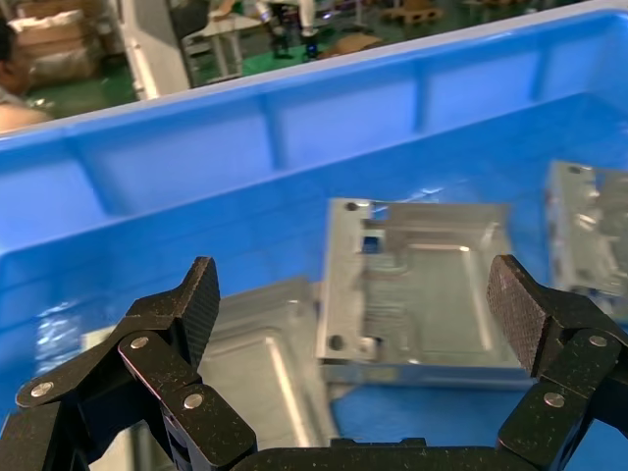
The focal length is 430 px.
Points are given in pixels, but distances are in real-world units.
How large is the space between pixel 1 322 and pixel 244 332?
18.1 cm

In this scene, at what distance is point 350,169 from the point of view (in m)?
0.407

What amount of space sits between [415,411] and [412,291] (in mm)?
78

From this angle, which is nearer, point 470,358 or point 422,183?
point 470,358

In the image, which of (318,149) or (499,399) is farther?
(318,149)

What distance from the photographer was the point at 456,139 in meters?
0.428

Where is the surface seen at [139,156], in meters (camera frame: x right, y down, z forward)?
(-0.141, -0.064, 0.348)

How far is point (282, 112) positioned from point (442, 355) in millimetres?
235

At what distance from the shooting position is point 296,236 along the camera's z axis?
0.347 metres

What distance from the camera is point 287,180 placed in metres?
0.402

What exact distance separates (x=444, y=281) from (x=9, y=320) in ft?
1.022

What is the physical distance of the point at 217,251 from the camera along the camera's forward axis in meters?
0.342

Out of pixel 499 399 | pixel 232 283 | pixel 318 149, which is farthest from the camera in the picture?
pixel 318 149

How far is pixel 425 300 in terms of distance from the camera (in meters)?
0.279

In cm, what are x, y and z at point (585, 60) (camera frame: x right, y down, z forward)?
(28.7, -18.5, 44.4)

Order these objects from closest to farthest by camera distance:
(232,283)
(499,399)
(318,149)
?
(499,399), (232,283), (318,149)

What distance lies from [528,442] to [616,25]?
1.648ft

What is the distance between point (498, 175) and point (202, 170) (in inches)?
10.41

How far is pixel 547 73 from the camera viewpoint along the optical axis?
438 millimetres

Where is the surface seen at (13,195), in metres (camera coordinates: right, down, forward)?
(-0.234, -0.031, 0.334)

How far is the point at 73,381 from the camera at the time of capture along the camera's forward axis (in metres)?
0.095

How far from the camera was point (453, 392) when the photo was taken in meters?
0.243

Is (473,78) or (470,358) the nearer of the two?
(470,358)
